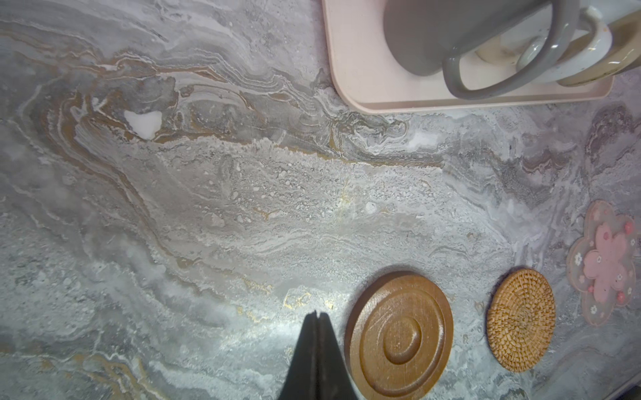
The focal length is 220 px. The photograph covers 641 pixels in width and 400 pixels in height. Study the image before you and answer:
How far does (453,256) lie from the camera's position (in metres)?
0.23

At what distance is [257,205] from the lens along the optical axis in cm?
17.1

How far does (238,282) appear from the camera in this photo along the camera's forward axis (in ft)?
0.55

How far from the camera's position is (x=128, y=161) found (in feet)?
0.48

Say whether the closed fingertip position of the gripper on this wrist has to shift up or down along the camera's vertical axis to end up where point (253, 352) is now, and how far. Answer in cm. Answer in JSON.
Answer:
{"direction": "down", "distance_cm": 6.0}

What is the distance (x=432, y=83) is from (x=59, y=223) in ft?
0.99

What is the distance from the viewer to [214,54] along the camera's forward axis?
6.28 inches

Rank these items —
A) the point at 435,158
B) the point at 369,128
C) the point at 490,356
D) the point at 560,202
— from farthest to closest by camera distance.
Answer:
the point at 560,202 > the point at 490,356 > the point at 435,158 > the point at 369,128

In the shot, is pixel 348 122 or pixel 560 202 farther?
pixel 560 202

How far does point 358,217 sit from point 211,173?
0.12m

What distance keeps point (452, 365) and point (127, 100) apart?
1.167 feet

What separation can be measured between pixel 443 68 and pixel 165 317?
0.890 feet

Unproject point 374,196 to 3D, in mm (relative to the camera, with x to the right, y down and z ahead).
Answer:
(50, 1, 201)

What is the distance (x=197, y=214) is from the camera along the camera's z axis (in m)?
0.16

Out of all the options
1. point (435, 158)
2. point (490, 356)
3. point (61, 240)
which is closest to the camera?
point (61, 240)

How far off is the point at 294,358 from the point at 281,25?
0.658 feet

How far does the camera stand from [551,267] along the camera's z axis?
0.28 meters

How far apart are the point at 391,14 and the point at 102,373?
0.32 m

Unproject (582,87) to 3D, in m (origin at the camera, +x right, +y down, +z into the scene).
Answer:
(0.332, -0.127, 0.282)

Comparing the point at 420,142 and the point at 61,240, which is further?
the point at 420,142

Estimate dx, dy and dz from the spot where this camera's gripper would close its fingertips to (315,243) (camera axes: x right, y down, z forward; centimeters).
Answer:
(-0.2, -1.4, 9.1)

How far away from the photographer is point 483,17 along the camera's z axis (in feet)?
0.46

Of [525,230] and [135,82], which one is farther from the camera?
[525,230]

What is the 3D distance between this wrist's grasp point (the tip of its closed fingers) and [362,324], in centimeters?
11.6

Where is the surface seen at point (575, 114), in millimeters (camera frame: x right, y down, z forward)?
(325, -97, 284)

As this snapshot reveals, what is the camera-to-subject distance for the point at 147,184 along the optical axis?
149 mm

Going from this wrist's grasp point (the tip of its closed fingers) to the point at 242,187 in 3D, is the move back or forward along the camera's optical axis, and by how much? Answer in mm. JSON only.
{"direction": "forward", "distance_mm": 73}
